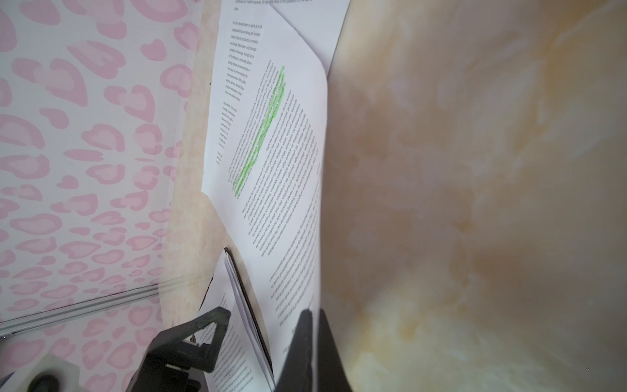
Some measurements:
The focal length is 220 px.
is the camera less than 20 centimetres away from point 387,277 yes
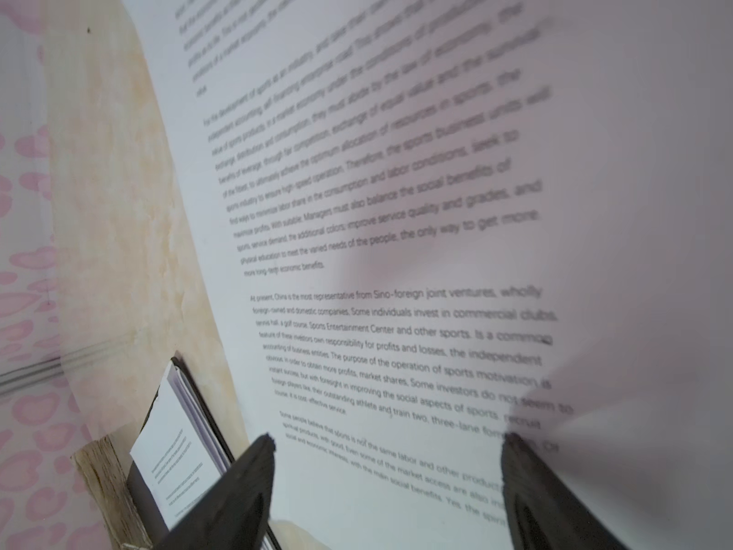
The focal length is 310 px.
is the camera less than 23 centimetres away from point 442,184 yes
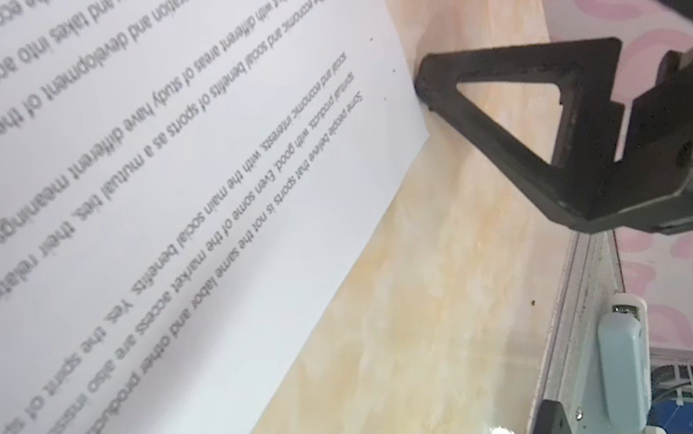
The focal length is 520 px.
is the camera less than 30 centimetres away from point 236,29 yes
